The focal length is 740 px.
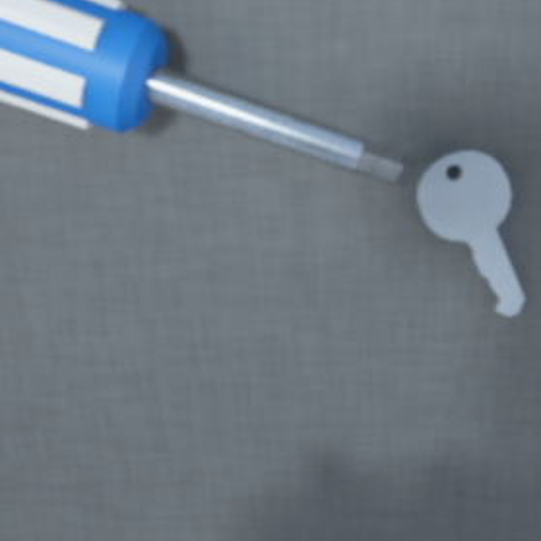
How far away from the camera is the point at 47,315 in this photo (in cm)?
19.8

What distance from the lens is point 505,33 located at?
0.161 metres

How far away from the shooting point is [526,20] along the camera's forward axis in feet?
0.522

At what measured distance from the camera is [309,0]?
163 mm

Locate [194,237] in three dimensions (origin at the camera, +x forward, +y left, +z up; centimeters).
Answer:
(18.6, 1.8, 0.8)

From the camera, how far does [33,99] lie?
0.514 feet

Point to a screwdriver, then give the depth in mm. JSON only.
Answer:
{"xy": [92, 61], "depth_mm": 148}

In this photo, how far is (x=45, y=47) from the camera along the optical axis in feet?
0.485

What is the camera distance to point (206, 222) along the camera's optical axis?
0.605 feet

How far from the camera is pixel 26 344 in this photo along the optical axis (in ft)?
0.662

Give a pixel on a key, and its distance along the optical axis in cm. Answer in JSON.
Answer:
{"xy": [472, 216], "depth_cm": 17.3}
